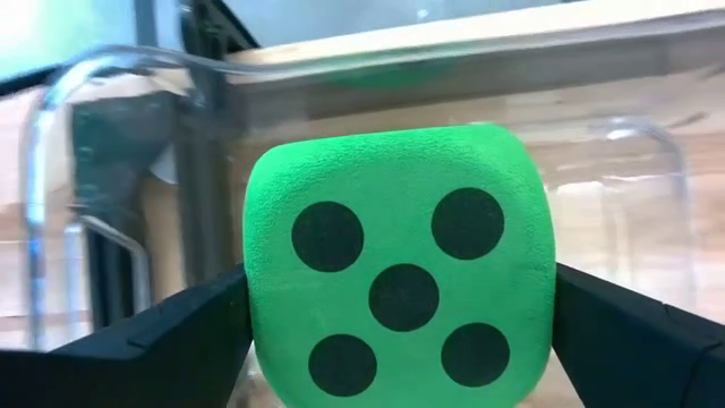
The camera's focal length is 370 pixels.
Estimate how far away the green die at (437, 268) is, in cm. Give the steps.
Real size ≈ 7.4 cm
Opposite edges: (250, 277), (554, 263)
Size in pixels = √((554 - 250)² + (277 - 263)²) = 304 px
Distance = focal length × real size / size in pixels = 370 × 7.4 / 304 = 9.0 cm
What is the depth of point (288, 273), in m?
0.090
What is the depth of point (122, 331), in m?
0.063
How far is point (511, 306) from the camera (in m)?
0.087
